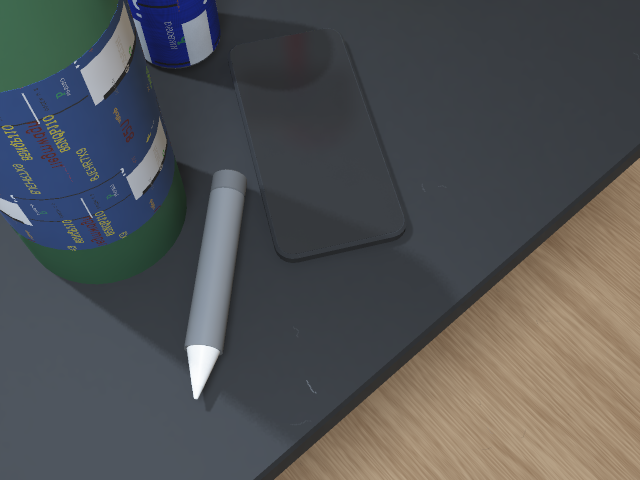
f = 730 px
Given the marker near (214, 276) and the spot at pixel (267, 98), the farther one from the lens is the spot at pixel (267, 98).
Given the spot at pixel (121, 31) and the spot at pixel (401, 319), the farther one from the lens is the spot at pixel (401, 319).
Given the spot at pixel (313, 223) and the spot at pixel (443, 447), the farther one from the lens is the spot at pixel (443, 447).
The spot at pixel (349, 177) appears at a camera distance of 0.398m.
